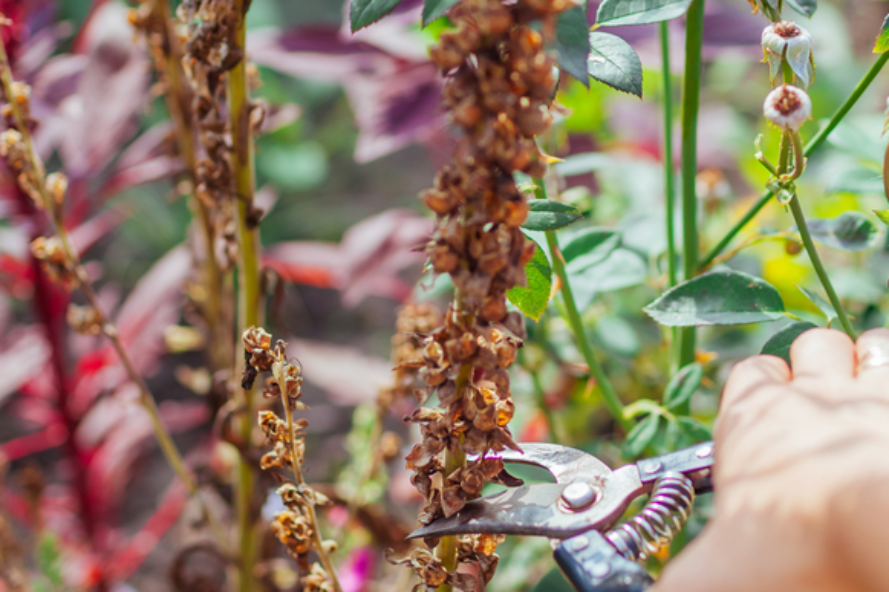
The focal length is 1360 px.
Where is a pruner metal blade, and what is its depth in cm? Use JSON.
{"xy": [550, 499], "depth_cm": 45.7}
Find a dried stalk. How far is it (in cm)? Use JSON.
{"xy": [26, 143], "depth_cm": 55.9}
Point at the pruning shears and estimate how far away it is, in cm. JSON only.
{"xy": [651, 526], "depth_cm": 44.9}
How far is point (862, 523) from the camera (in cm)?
34.9
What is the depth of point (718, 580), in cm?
38.3
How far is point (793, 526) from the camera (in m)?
0.369
